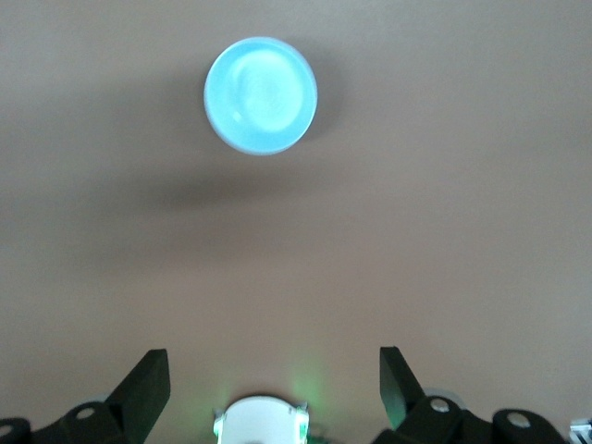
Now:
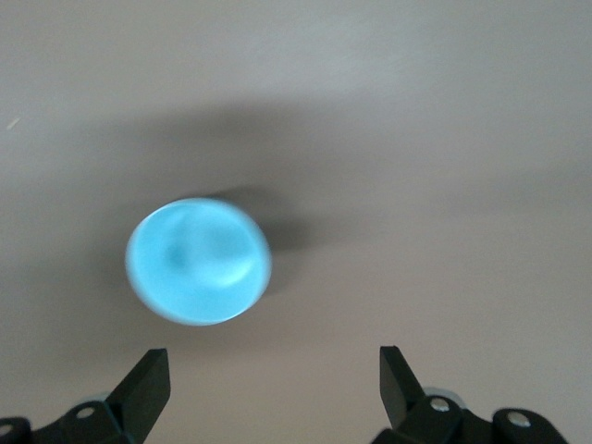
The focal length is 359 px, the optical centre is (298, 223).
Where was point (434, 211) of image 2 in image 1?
[455, 60]
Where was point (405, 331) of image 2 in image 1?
[425, 174]
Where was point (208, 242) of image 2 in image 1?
[265, 90]
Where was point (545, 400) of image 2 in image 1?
[537, 239]
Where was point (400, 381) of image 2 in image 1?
on the gripper
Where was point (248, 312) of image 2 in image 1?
[296, 155]
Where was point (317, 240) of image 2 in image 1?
[356, 87]
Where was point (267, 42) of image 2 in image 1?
out of view
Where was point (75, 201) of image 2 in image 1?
[154, 52]
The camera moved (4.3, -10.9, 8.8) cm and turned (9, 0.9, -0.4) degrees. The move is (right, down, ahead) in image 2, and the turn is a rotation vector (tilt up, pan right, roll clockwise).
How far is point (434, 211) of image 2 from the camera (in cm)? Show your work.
In image 1: (455, 60)
Lens distortion: small
With the camera's turn undone = (455, 60) rotated by (-9, -0.9, 0.4) degrees = (441, 126)
Disparity in y = 126 - 211 = -85 px
Pixels from centre = 126 - 223 = -97 px
Depth = (focal length · move down - pixels from centre · move ahead) / disparity = (359 · (-10.9) - (-97) · 8.8) / (-85) = (-3913.1 - (-853.6)) / (-85) = -3059.5 / (-85) = 36.0 cm
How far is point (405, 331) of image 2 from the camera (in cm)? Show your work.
In image 1: (425, 174)
Lens distortion: small
With the camera's turn undone = (425, 174) rotated by (-9, -0.9, 0.4) degrees = (418, 232)
Disparity in y = 232 - 331 = -99 px
Pixels from centre = 232 - 223 = 9 px
Depth = (focal length · move down - pixels from centre · move ahead) / disparity = (359 · (-10.9) - 9 · 8.8) / (-99) = (-3913.1 - 79.2) / (-99) = -3992.3 / (-99) = 40.3 cm
